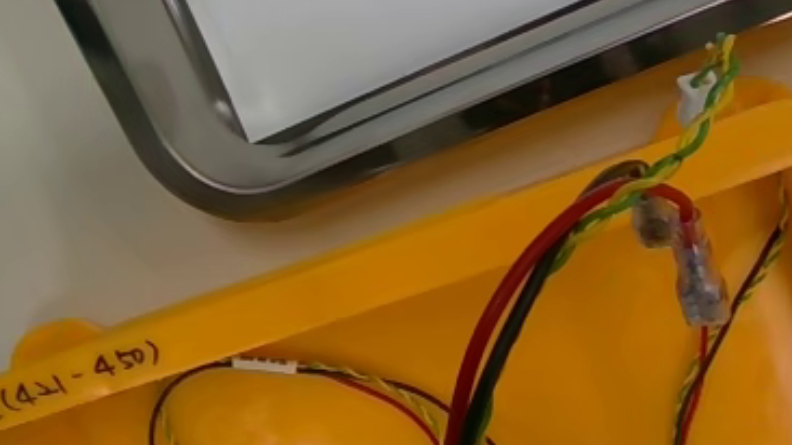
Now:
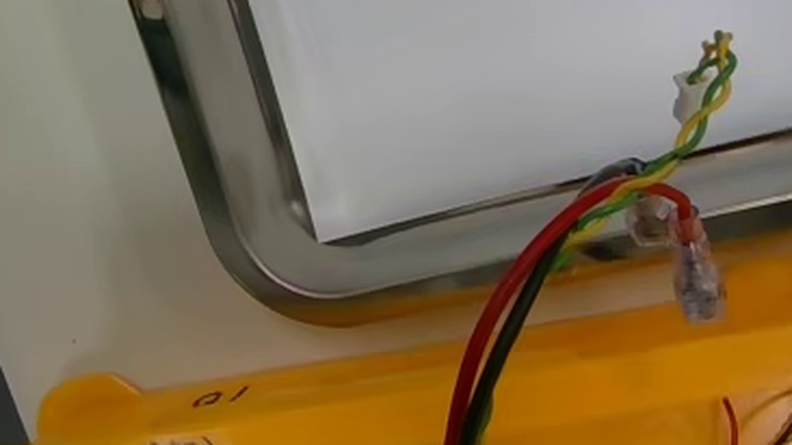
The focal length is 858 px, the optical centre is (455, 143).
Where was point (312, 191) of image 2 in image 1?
[236, 90]
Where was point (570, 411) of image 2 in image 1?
[507, 252]
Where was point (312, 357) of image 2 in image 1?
[270, 268]
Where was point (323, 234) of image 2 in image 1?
[254, 134]
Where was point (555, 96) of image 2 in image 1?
out of view
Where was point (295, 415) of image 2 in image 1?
[233, 303]
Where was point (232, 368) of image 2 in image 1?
[193, 292]
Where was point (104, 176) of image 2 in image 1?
[33, 115]
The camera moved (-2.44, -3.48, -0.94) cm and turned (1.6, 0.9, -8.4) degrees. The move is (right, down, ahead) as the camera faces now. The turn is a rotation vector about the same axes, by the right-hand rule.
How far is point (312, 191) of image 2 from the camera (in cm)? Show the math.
Match in image 1: (236, 90)
Lens distortion: small
Without the rotation = (236, 90) rotated by (-1.6, -0.9, 8.4) degrees = (230, 81)
Disparity in y = 81 - 191 = -110 px
Pixels from centre = 81 - 143 = -62 px
Depth = (focal length × move down - pixels from centre × move ahead) / disparity = (858 × (-3.48) - (-62) × (-0.94)) / (-110) = (-2985.84 - 58.28) / (-110) = -3044.12 / (-110) = 27.7 cm
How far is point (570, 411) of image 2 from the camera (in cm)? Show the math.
Match in image 1: (507, 252)
Lens distortion: small
Without the rotation = (507, 252) rotated by (-1.6, -0.9, 8.4) degrees = (475, 282)
Disparity in y = 282 - 411 = -129 px
Pixels from centre = 282 - 143 = 139 px
Depth = (focal length × move down - pixels from centre × move ahead) / disparity = (858 × (-3.48) - 139 × (-0.94)) / (-129) = (-2985.84 - (-130.66)) / (-129) = -2855.18 / (-129) = 22.1 cm
